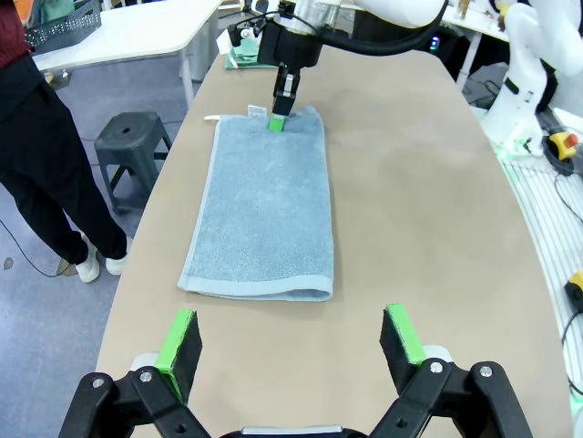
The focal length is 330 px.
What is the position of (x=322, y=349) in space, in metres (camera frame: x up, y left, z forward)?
(-0.134, -0.034, 0.336)

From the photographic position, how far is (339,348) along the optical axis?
338 mm

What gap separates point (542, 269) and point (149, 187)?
4.740ft

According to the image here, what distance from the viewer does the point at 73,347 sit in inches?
43.85

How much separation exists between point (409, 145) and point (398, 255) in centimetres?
23.4

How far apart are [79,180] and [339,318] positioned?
87.6 centimetres

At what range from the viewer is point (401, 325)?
0.112 meters

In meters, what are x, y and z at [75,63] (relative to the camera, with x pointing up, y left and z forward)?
(0.498, 0.663, 0.781)

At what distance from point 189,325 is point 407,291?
1.058 feet

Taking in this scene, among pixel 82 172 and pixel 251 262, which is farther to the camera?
pixel 82 172

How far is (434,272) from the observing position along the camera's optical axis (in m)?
0.396

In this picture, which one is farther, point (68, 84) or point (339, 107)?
point (68, 84)

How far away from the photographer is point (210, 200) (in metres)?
0.452

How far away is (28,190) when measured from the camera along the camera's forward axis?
84.7 centimetres

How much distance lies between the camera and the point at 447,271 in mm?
398

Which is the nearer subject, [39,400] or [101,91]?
[39,400]

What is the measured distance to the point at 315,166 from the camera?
19.57 inches
